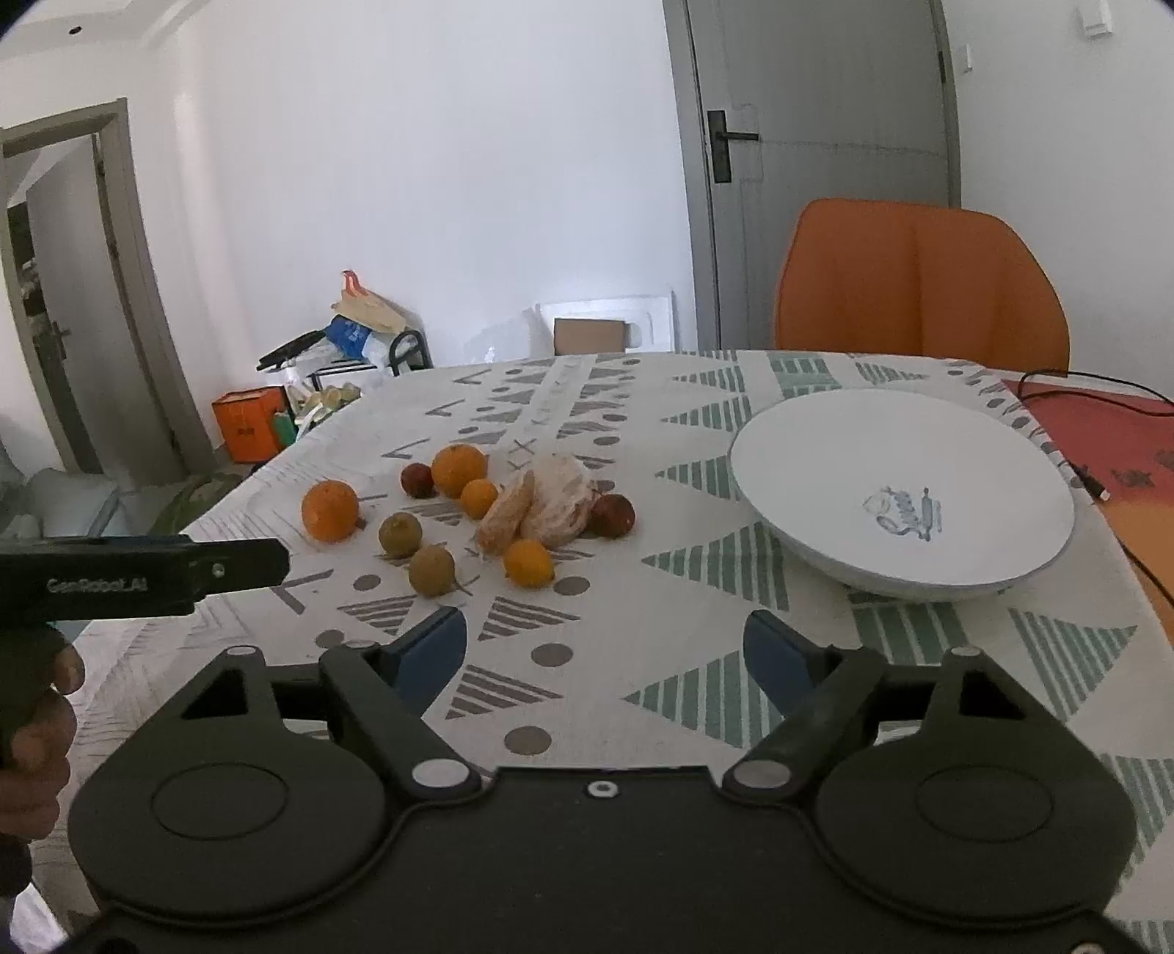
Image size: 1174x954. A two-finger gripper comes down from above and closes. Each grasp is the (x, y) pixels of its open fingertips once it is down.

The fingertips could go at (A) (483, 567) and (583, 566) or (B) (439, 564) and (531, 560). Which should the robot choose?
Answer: A

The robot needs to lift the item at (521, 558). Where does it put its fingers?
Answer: [[478, 557], [588, 587]]

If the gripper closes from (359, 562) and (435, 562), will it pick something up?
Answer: No

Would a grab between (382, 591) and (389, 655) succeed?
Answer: No

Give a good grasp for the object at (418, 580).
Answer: [[392, 583], [478, 565]]

